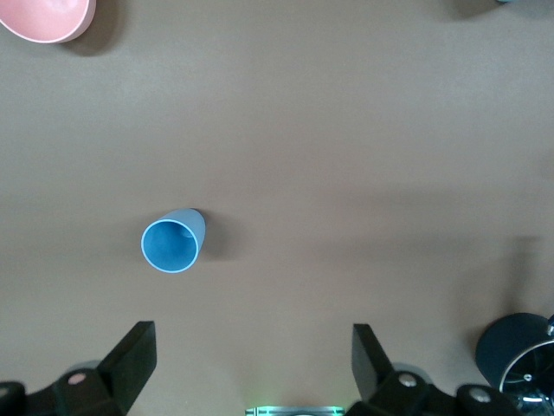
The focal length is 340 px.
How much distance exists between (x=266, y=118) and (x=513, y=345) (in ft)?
1.801

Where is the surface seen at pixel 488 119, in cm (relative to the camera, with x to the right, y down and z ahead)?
(32.6, -14.0, 51.7)

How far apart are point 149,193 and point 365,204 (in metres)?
0.355

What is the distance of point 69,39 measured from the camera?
45.1cm

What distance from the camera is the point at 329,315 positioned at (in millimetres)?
606

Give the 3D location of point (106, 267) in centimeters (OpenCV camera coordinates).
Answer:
(-30.1, 10.1, 57.9)

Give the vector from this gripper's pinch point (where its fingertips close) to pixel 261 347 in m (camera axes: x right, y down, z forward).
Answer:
(-0.022, 0.199, 0.460)

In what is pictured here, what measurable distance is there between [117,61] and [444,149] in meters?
0.519

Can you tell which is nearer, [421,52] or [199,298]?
[421,52]

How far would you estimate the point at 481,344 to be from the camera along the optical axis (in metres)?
0.610

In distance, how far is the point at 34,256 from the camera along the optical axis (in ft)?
1.880

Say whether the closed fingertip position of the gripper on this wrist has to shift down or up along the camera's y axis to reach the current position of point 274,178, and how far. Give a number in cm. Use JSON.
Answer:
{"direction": "up", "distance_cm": 11.0}

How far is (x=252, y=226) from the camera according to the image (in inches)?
22.07

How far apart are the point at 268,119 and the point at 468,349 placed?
0.562 metres

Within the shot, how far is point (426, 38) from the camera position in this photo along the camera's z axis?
19.17 inches

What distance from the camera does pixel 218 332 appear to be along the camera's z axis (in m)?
0.614

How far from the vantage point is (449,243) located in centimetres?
57.0

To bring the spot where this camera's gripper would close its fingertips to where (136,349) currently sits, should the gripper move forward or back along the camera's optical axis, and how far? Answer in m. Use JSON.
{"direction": "back", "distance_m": 0.034}

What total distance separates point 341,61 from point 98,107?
1.232ft

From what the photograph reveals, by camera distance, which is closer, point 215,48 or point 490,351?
point 215,48

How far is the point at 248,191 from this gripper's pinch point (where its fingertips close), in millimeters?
393

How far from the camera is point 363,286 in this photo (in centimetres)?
59.1

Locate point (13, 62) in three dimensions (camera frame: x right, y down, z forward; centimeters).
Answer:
(-39.4, -21.7, 49.3)

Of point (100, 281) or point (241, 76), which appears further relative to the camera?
point (100, 281)

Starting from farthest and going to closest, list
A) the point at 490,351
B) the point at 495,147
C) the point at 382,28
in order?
the point at 490,351
the point at 495,147
the point at 382,28

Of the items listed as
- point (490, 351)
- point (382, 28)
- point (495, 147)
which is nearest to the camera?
point (382, 28)

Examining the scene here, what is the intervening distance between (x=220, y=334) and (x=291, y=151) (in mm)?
358
